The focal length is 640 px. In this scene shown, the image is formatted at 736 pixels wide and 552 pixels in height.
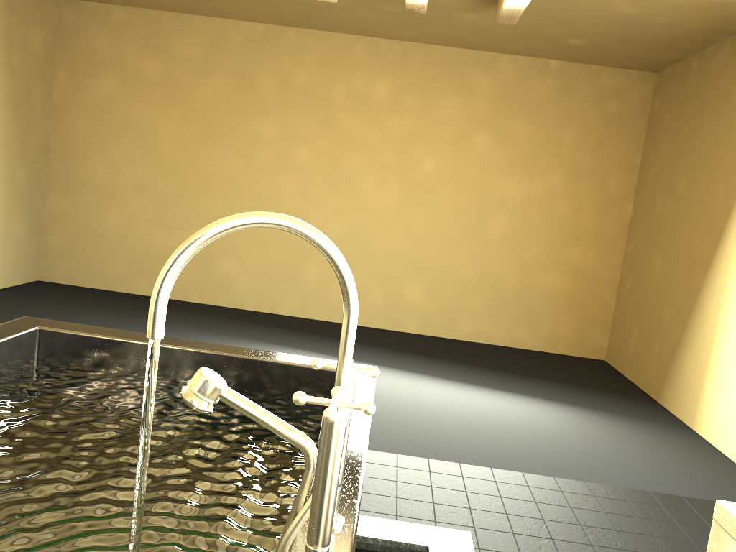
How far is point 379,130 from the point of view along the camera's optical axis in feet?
19.3

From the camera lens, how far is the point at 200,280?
6108mm

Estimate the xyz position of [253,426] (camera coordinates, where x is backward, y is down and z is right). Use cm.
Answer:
(-159, 40, -29)

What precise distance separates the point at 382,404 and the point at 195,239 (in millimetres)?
3268

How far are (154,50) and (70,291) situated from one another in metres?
2.36

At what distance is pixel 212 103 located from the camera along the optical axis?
5.93 metres

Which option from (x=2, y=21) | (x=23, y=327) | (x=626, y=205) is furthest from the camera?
(x=626, y=205)

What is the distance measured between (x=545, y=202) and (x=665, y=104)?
127 centimetres

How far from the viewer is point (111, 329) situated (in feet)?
6.20

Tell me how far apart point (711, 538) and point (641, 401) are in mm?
2763

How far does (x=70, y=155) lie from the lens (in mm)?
6040

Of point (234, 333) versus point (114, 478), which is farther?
point (234, 333)

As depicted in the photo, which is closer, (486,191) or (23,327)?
(23,327)

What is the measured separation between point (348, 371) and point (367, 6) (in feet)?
15.0

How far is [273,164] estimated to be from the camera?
5959mm

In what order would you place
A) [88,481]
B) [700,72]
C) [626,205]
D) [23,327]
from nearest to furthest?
[88,481]
[23,327]
[700,72]
[626,205]

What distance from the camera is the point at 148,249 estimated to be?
6.10 meters

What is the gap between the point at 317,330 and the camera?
5.65 m

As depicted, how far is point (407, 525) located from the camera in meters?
2.32

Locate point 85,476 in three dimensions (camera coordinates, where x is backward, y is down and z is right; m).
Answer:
(-1.24, 0.41, -0.55)

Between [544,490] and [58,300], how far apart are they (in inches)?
172

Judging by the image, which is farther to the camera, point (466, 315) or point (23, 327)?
point (466, 315)

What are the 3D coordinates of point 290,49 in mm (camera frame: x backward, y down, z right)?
(-5837, -1988, -708)
